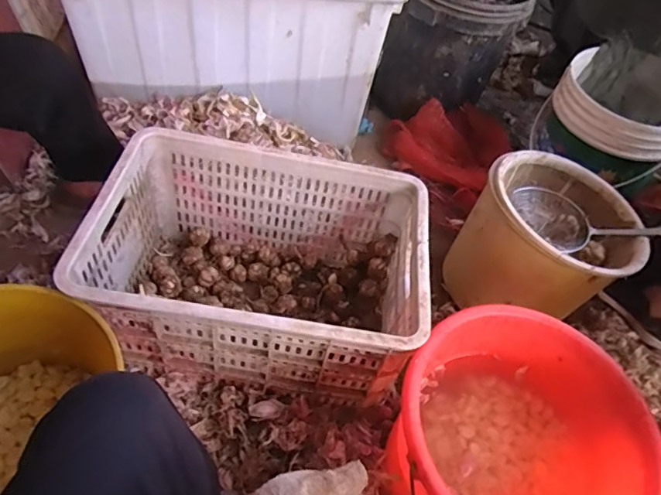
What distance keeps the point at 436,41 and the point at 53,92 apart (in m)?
0.89

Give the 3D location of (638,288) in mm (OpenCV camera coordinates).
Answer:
(686, 90, 1097)

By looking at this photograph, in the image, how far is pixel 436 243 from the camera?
1.17 metres

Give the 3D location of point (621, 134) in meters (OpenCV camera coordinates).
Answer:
(0.619, -0.241, 1.050)

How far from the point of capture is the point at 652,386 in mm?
1002

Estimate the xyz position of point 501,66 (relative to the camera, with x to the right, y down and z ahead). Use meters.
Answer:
(0.604, -0.636, 1.736)

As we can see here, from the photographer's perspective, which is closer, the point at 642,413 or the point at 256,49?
the point at 642,413

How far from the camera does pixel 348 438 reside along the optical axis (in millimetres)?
813

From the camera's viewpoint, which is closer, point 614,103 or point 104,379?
point 104,379

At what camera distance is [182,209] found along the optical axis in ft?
3.31

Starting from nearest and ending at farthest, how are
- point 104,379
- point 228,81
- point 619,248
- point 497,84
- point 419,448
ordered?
point 104,379 < point 419,448 < point 619,248 < point 228,81 < point 497,84

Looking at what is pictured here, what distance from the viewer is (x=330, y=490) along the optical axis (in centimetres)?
38.9

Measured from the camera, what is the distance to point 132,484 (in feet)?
1.34

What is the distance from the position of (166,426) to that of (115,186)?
0.47 m

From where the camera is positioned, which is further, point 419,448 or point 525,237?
point 525,237

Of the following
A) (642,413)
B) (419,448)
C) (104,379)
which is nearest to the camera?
(104,379)

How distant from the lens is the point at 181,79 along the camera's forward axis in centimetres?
111.0

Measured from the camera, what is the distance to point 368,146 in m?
1.39

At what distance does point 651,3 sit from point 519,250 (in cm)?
79.1

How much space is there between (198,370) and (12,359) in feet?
0.92

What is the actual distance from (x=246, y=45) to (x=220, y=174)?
12.78 inches

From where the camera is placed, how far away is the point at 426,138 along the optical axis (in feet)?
4.36

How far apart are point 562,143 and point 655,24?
379 mm
